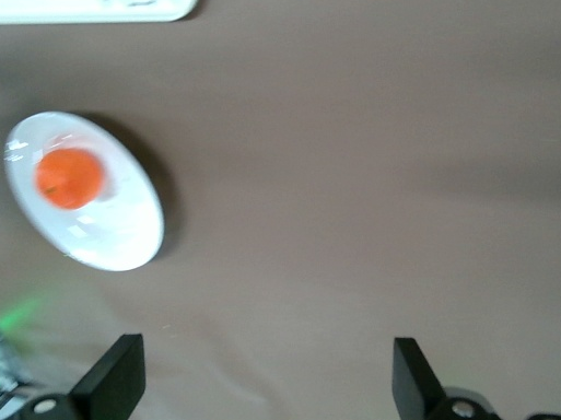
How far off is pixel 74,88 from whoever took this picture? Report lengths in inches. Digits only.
19.6

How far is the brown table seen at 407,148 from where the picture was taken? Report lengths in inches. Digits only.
15.4

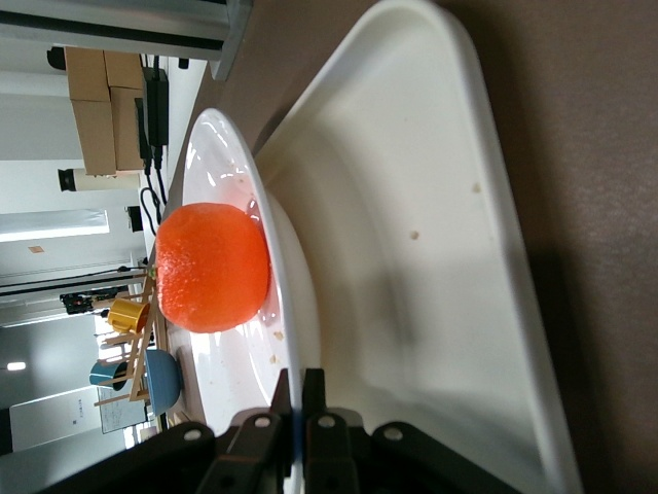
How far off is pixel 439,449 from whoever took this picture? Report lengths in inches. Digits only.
4.1

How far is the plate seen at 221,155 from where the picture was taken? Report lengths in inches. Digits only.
8.8

